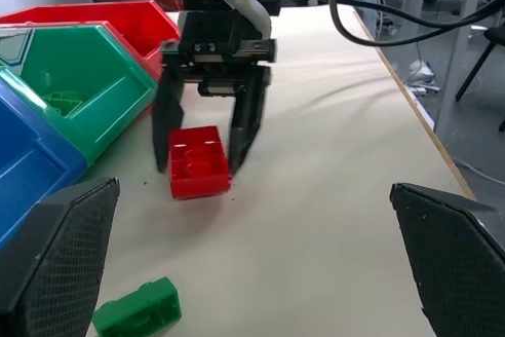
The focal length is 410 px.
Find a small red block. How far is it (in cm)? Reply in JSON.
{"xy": [199, 172], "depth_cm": 22.2}
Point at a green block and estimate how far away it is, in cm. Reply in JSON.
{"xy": [126, 321], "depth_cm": 14.8}
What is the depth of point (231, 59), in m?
0.245
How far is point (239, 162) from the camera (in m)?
0.243
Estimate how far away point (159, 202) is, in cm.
23.0
